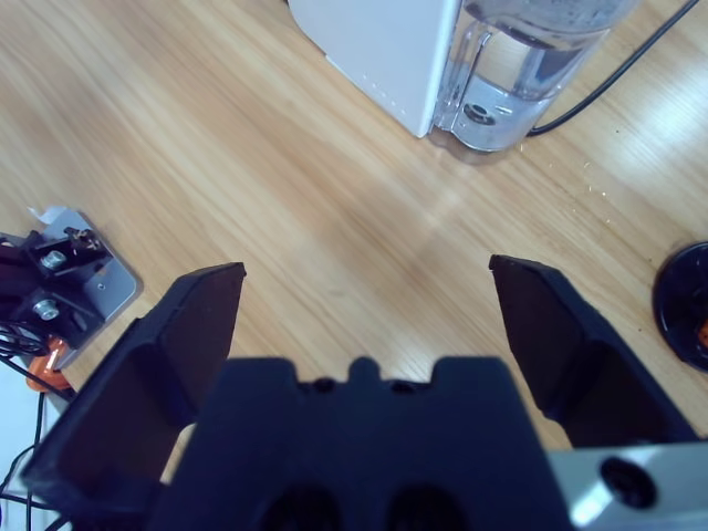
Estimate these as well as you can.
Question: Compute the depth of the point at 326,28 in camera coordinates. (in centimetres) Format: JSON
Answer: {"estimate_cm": 27.6}

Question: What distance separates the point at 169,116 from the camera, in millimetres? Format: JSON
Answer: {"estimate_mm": 317}

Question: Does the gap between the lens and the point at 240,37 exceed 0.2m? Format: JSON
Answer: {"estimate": true}

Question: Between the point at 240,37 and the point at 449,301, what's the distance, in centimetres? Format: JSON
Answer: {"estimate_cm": 32.9}

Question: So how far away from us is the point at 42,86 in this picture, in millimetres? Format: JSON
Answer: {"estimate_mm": 331}

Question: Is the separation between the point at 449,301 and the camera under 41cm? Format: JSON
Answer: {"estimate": true}

